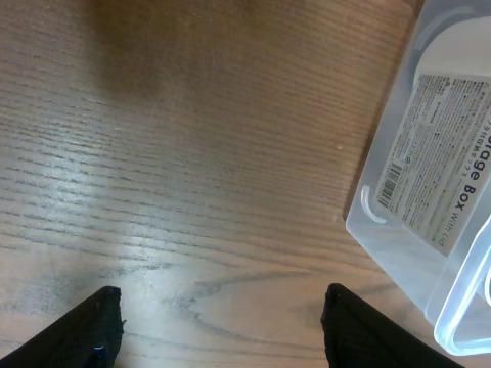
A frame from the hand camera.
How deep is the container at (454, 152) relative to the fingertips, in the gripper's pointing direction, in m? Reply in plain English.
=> The approach depth from the fingertips to the container at (454, 152) is about 0.064 m.
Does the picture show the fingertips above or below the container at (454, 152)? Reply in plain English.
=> In the picture, the fingertips are below the container at (454, 152).
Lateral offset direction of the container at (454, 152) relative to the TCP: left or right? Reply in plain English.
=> To grasp the container at (454, 152), the jaws have to slide right.
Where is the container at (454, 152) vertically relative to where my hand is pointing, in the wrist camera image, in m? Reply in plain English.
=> Looking through the wrist camera, the vertical separation between the gripper's forward line and the container at (454, 152) is 0.023 m up.
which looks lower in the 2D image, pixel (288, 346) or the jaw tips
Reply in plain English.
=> Pixel (288, 346) is lower in the 2D image.
